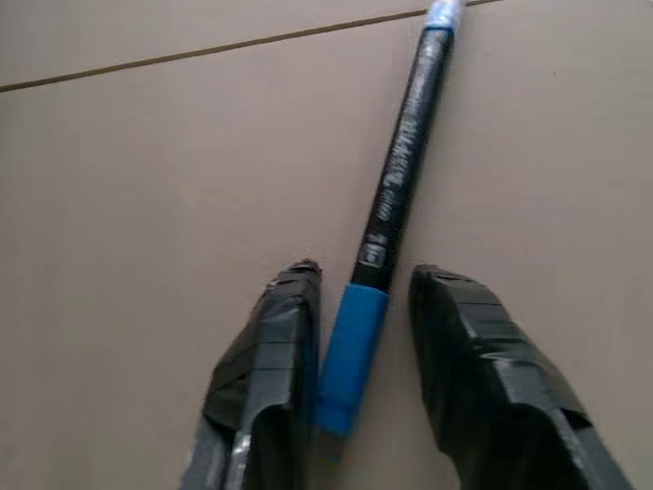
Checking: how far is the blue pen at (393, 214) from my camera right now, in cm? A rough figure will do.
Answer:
Roughly 10 cm.
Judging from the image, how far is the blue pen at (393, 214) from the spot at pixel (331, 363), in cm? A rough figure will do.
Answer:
Roughly 4 cm.
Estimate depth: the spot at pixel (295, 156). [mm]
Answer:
Roughly 117 mm.
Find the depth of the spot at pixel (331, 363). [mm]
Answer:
Roughly 89 mm.
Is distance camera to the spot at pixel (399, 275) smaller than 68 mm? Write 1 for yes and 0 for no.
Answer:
0
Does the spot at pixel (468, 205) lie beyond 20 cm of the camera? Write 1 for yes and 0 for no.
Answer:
0
